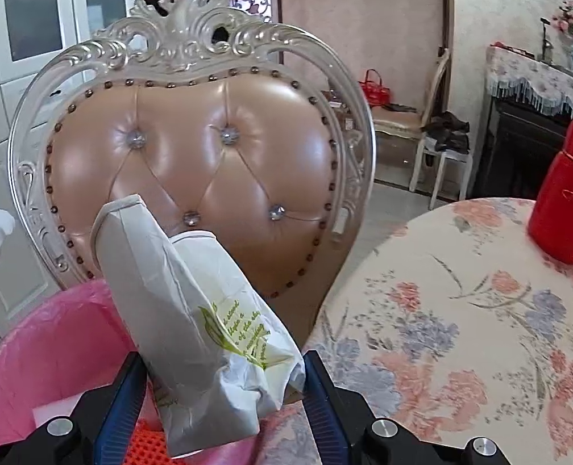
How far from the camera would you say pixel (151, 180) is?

about 43.7 cm

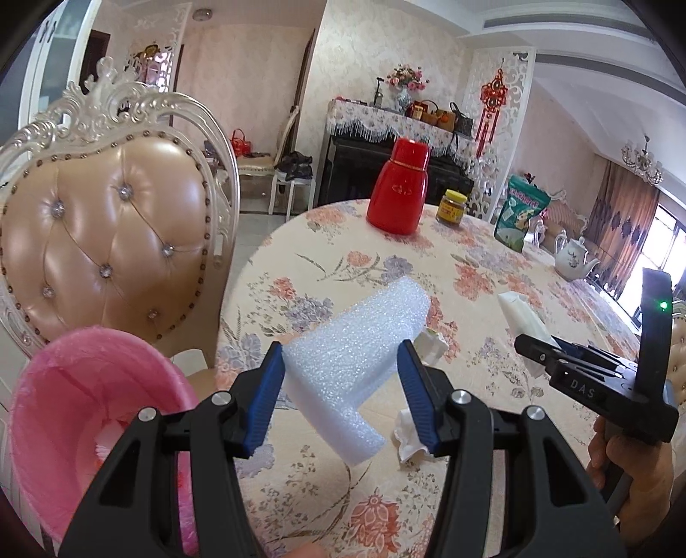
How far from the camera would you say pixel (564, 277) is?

about 71.7 cm

